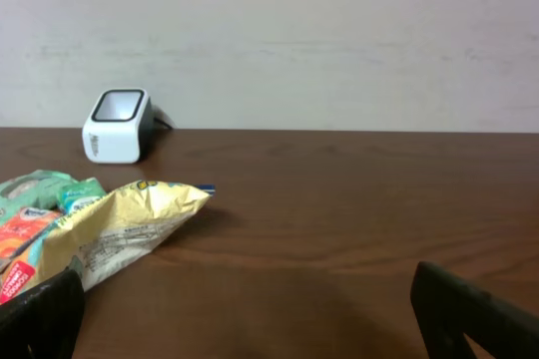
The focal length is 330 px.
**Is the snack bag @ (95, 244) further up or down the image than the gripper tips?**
up

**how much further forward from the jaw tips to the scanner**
39.7 cm

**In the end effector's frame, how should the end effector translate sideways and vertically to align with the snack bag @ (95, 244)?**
left 12.8 cm, then down 9.9 cm

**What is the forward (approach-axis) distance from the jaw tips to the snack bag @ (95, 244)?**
16.0 cm

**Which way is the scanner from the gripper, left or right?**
left

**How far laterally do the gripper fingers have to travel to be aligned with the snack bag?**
left 12.8 cm

